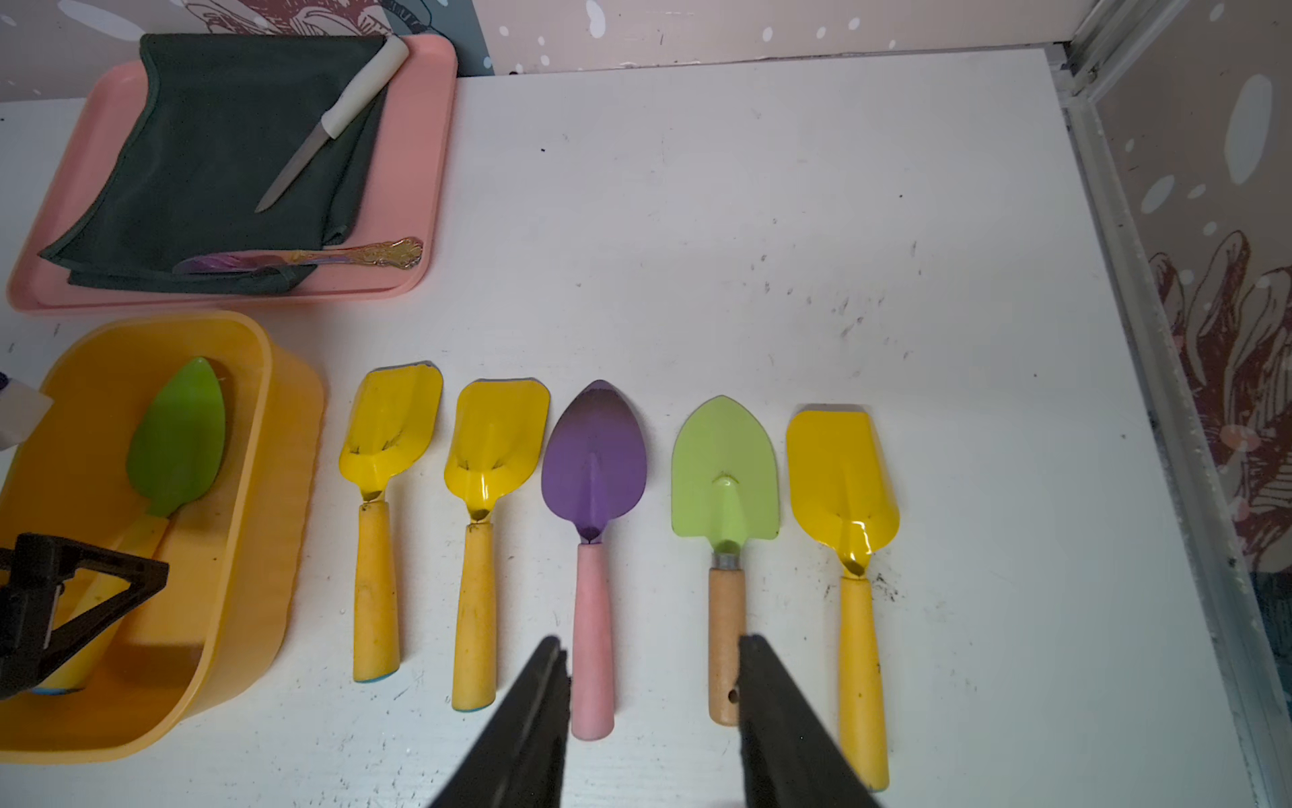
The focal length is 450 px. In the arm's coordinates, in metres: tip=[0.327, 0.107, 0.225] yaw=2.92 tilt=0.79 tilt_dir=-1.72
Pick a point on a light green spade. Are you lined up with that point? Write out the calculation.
Light green spade: at (723, 475)
Spot straight below the gripper: (670, 595)
Gap right in the picture ≈ 0.037 m
Gap up in the picture ≈ 0.073 m
Picture right, in the arm's axes = (cos(yaw), sin(yaw)) = (cos(2.92), sin(2.92)) = (-0.976, 0.220)
Picture up, in the arm's axes = (-sin(yaw), cos(yaw)) = (-0.220, -0.976)
Move = gap right × picture right + gap up × picture up = 0.037 × (-0.976, 0.220) + 0.073 × (-0.220, -0.976) = (-0.052, -0.063) m
New position = tip + move = (0.327, 0.107) + (-0.052, -0.063) = (0.275, 0.044) m
Length of the move = √((-0.052)² + (-0.063)²) = 0.082 m
Lined up (within 0.02 m)? 0.082 ≥ 0.02, so no
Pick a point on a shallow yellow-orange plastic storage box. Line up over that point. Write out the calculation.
Shallow yellow-orange plastic storage box: at (279, 448)
Spot straight below the gripper: (670, 595)
Gap right in the picture ≈ -0.254 m
Gap up in the picture ≈ 0.082 m
Picture right, in the arm's axes = (cos(yaw), sin(yaw)) = (cos(2.92), sin(2.92)) = (-0.976, 0.220)
Picture up, in the arm's axes = (-sin(yaw), cos(yaw)) = (-0.220, -0.976)
Move = gap right × picture right + gap up × picture up = -0.254 × (-0.976, 0.220) + 0.082 × (-0.220, -0.976) = (0.230, -0.136) m
New position = tip + move = (0.327, 0.107) + (0.230, -0.136) = (0.557, -0.029) m
Length of the move = √(0.230² + (-0.136)²) = 0.267 m
Lined up to begin with (within 0.02 m)? 0.267 ≥ 0.02, so no
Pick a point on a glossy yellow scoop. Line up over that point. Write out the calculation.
Glossy yellow scoop: at (391, 418)
Spot straight below the gripper: (670, 595)
Gap right in the picture ≈ -0.197 m
Gap up in the picture ≈ 0.107 m
Picture right, in the arm's axes = (cos(yaw), sin(yaw)) = (cos(2.92), sin(2.92)) = (-0.976, 0.220)
Picture up, in the arm's axes = (-sin(yaw), cos(yaw)) = (-0.220, -0.976)
Move = gap right × picture right + gap up × picture up = -0.197 × (-0.976, 0.220) + 0.107 × (-0.220, -0.976) = (0.169, -0.148) m
New position = tip + move = (0.327, 0.107) + (0.169, -0.148) = (0.496, -0.041) m
Length of the move = √(0.169² + (-0.148)²) = 0.225 m
Lined up to begin with (within 0.02 m)? 0.225 ≥ 0.02, so no
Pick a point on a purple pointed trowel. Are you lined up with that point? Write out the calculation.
Purple pointed trowel: at (595, 454)
Spot straight below the gripper: (670, 595)
Gap right in the picture ≈ -0.050 m
Gap up in the picture ≈ 0.084 m
Picture right, in the arm's axes = (cos(yaw), sin(yaw)) = (cos(2.92), sin(2.92)) = (-0.976, 0.220)
Picture up, in the arm's axes = (-sin(yaw), cos(yaw)) = (-0.220, -0.976)
Move = gap right × picture right + gap up × picture up = -0.050 × (-0.976, 0.220) + 0.084 × (-0.220, -0.976) = (0.030, -0.093) m
New position = tip + move = (0.327, 0.107) + (0.030, -0.093) = (0.357, 0.014) m
Length of the move = √(0.030² + (-0.093)²) = 0.098 m
Lined up (within 0.02 m)? 0.098 ≥ 0.02, so no
